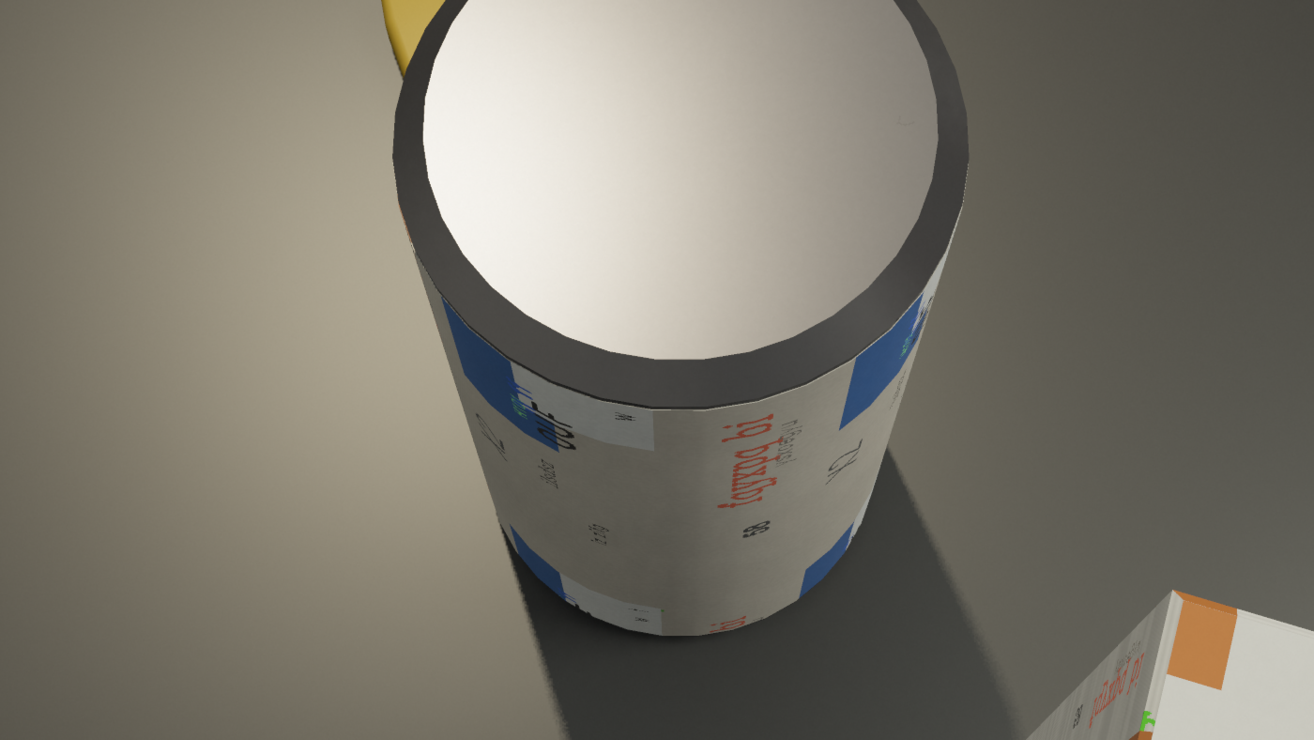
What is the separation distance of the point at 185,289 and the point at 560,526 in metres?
0.107

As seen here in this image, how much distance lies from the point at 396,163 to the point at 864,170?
2.09 inches

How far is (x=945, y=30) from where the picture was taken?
0.363m

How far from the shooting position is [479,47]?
0.224 m

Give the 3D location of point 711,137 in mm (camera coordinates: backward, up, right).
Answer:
(-219, 26, 6)

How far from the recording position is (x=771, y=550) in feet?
0.913

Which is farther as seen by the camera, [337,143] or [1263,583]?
[337,143]

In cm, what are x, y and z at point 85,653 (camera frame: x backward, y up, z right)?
(-32.4, -4.7, -9.5)

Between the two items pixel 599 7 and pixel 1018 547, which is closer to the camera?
pixel 599 7

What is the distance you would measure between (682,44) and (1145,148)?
15.6 cm

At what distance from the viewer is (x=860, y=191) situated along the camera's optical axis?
217 millimetres

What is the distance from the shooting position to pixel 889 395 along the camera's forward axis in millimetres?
248

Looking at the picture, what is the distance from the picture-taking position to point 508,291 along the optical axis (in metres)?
0.213

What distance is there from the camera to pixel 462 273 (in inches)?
8.48

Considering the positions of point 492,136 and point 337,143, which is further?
point 337,143

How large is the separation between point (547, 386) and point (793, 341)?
0.091 feet

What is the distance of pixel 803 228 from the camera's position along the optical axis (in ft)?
0.707
